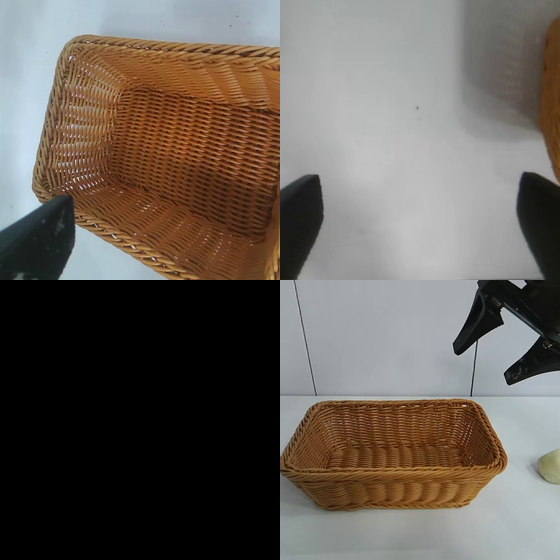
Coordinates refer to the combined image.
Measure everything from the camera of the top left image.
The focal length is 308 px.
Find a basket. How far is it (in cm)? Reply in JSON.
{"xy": [193, 48], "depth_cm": 24.9}
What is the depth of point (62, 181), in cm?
35.5
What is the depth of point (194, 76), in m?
0.283
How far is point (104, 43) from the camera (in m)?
0.307
